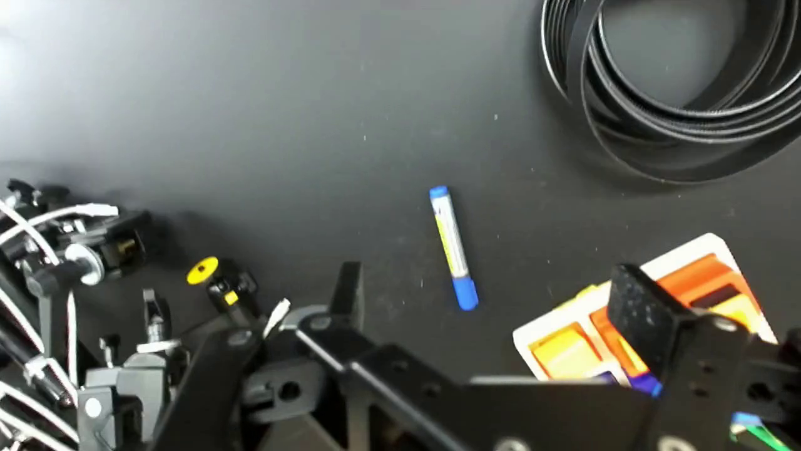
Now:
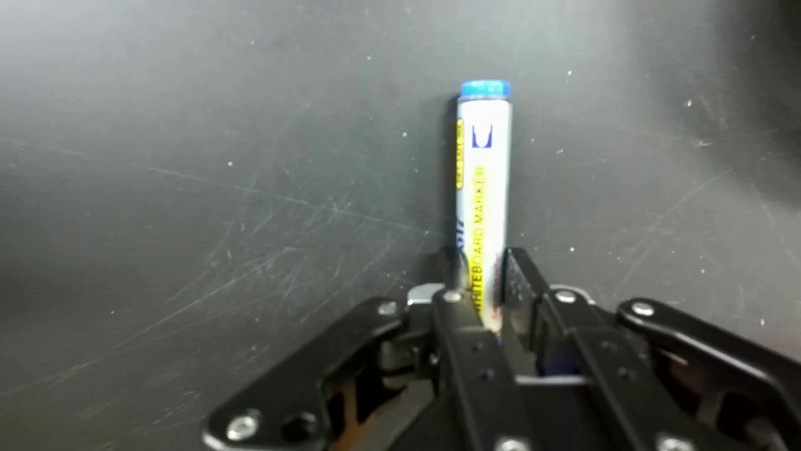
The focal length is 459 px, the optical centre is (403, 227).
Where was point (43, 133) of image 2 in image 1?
[294, 231]
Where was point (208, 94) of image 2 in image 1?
[343, 206]
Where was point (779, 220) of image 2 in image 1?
[586, 200]
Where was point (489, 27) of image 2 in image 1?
[436, 157]
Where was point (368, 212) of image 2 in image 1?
[409, 234]
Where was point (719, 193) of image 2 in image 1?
[553, 195]
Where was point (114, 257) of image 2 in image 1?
[325, 267]
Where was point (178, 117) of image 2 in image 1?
[334, 216]
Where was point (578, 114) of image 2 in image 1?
[481, 179]
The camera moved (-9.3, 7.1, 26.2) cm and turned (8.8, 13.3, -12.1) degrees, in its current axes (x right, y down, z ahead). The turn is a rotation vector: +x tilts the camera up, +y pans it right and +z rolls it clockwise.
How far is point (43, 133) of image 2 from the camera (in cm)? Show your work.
In image 1: (294, 231)
Lens distortion: small
With the camera's turn undone = (294, 231) rotated by (-8.8, -13.3, 12.1) degrees = (165, 268)
Shift in y = 268 − 133 = 135 px
Pixels from centre = 268 − 227 = 41 px
Depth = (focal length × move down − pixels from centre × move ahead) / shift = (459 × 7.1 − 41 × 26.2) / 135 = (3258.9 − 1074.2) / 135 = 2184.7 / 135 = 16.2 cm
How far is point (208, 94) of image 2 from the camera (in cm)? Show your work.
In image 1: (343, 206)
Lens distortion: small
With the camera's turn undone = (343, 206) rotated by (-8.8, -13.3, 12.1) degrees = (228, 253)
Shift in y = 253 − 94 = 159 px
Pixels from centre = 253 − 227 = 26 px
Depth = (focal length × move down − pixels from centre × move ahead) / shift = (459 × 7.1 − 26 × 26.2) / 159 = (3258.9 − 681.2) / 159 = 2577.7 / 159 = 16.2 cm
